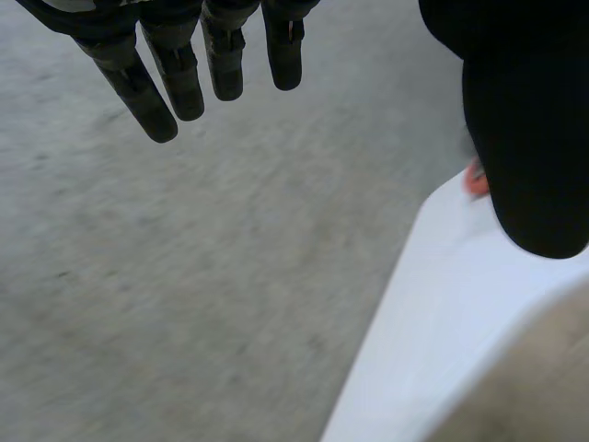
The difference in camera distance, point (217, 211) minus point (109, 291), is 11.5 centimeters.
